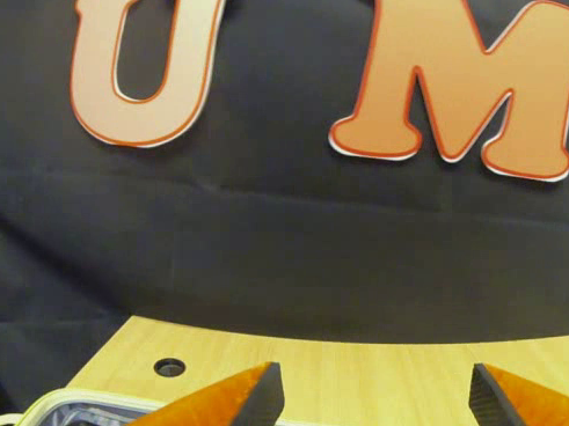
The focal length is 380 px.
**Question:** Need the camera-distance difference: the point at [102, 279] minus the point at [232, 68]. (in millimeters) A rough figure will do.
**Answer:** 176

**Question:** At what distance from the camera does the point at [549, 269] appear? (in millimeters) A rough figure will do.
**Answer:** 519

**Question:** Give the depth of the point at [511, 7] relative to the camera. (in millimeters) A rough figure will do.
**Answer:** 383

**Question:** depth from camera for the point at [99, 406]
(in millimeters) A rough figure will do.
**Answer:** 382

